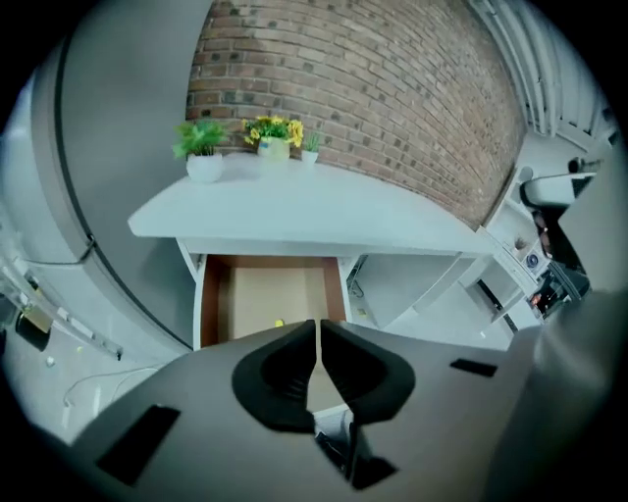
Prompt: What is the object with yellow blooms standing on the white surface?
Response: It is a potted plant with yellow flowers.

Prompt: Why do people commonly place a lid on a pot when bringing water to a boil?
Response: A lid retains heat, so the water boils more quickly.

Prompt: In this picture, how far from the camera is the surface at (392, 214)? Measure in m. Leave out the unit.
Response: 0.291

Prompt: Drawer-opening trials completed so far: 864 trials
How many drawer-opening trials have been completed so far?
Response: A total of 864 trials have been completed so far.

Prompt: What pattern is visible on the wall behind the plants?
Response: A brick pattern

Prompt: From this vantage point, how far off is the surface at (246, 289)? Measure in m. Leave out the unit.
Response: 0.326

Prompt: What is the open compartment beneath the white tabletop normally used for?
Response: It is a drawer, which is normally used for storing items.

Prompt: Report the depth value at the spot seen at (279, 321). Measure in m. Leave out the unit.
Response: 0.313

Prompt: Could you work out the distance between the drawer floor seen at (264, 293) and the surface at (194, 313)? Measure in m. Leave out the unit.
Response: 0.160

